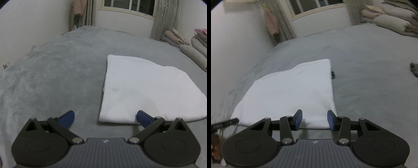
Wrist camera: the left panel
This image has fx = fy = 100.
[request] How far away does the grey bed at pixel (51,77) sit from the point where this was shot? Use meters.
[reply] Around 0.208 m.
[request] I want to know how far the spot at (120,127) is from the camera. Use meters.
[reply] Around 0.143 m.
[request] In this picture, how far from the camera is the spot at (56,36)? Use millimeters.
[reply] Around 1459 mm.
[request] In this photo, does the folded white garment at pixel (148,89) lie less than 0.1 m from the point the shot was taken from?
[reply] No.
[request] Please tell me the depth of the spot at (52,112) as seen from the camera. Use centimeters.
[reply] Around 14.1 cm.
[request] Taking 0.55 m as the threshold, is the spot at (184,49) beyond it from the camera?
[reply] Yes.
